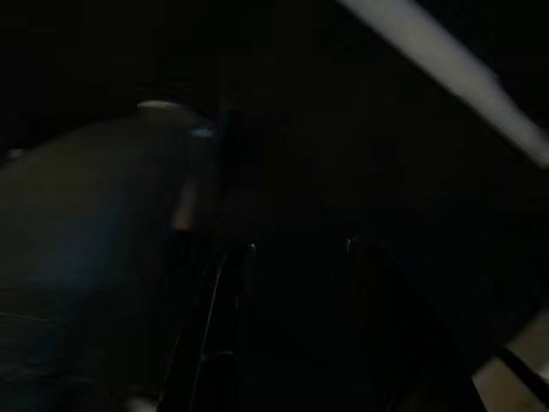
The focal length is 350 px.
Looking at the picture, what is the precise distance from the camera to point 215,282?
8.4 centimetres

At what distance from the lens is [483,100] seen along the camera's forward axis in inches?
21.76

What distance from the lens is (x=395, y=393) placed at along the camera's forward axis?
6.9cm

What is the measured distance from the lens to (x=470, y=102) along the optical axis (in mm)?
551

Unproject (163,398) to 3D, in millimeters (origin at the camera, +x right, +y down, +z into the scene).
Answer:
(-20, 35, 62)

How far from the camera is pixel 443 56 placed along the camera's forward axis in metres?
0.530

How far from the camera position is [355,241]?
0.107 m

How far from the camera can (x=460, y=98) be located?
0.554 m

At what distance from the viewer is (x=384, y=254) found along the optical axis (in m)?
0.093

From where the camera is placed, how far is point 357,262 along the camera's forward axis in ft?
0.319
